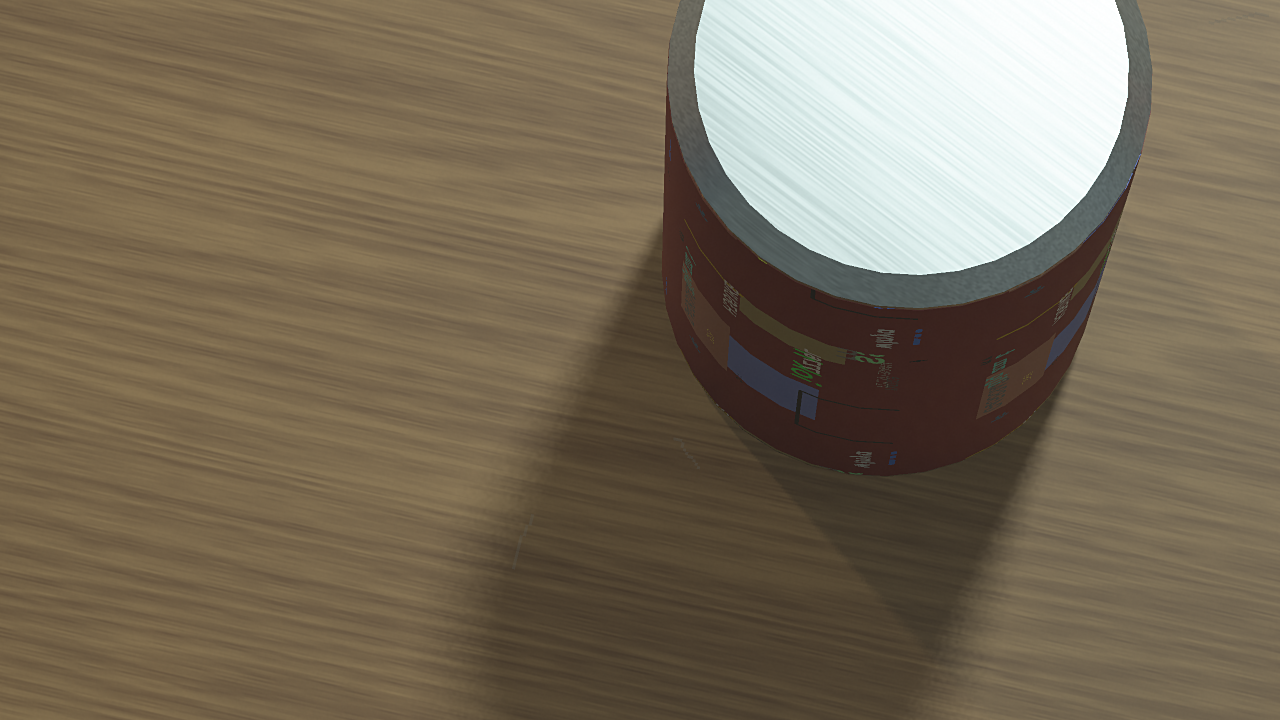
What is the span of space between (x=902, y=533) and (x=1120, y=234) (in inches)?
2.59

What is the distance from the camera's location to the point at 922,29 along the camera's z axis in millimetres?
762

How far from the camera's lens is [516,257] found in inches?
34.12

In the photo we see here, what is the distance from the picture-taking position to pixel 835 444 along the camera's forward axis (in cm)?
83.5

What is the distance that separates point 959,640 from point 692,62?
0.446 feet

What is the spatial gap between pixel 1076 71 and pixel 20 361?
0.672 ft

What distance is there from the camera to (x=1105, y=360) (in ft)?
2.83

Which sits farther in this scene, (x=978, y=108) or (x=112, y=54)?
(x=112, y=54)

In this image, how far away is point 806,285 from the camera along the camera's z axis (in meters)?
0.76

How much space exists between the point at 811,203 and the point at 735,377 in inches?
3.12

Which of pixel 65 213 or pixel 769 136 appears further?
pixel 65 213

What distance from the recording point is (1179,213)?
869 mm

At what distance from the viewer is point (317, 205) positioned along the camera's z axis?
869 mm

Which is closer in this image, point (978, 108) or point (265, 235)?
point (978, 108)

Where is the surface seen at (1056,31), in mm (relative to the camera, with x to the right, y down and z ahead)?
(63, -50, 762)

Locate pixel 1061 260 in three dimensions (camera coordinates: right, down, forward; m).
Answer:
(0.064, -0.015, 0.757)

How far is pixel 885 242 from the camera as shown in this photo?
0.75 metres

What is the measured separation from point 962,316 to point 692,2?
6.3 centimetres

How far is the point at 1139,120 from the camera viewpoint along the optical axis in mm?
761

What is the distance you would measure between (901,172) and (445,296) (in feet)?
0.43

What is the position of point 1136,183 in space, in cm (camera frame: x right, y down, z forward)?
(8.6, -3.1, 87.1)
